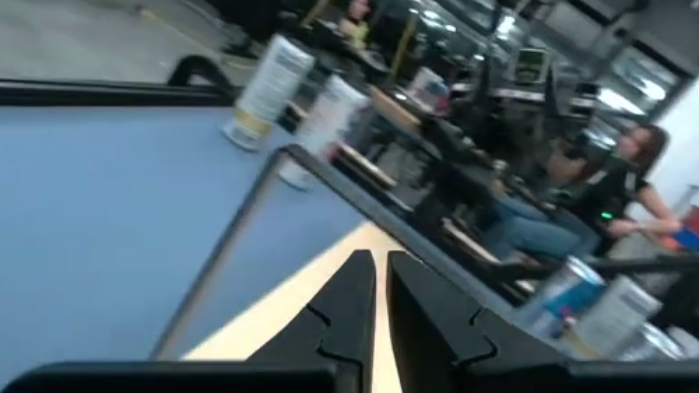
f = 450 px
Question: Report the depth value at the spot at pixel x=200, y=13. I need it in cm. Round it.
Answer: 378

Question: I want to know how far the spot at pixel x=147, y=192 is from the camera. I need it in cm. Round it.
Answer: 39

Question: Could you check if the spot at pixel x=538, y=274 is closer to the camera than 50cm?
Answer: no

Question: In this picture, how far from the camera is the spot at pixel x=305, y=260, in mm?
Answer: 448

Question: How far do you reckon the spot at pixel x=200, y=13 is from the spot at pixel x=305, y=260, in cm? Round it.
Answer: 390

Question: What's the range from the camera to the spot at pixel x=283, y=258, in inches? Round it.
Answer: 17

